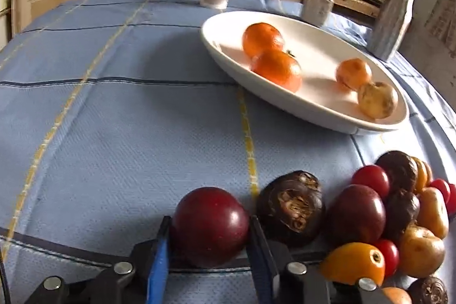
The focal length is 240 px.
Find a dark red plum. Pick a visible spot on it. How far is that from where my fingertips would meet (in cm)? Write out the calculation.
Where the fingertips would meet: at (208, 227), depth ≈ 13.1 cm
Dark red plum: at (211, 225), depth ≈ 10.0 cm
Ahead = object depth − fingertip depth = 10.0 − 13.1 = -3.1 cm
Right of the fingertips ≈ 0.1 cm
Down from the fingertips ≈ -0.9 cm
Straight-line distance = √(ahead² + right² + down²) = √((-3.1)² + 0.1² + (-0.9)²) = 3.2 cm
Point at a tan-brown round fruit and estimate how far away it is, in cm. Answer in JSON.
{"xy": [378, 99], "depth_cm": 18.5}
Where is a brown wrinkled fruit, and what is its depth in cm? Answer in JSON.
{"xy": [290, 208], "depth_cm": 12.2}
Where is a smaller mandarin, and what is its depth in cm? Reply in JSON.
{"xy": [353, 74], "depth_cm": 20.9}
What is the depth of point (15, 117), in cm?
16.5
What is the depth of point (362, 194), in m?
0.116
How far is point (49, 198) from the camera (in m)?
0.129
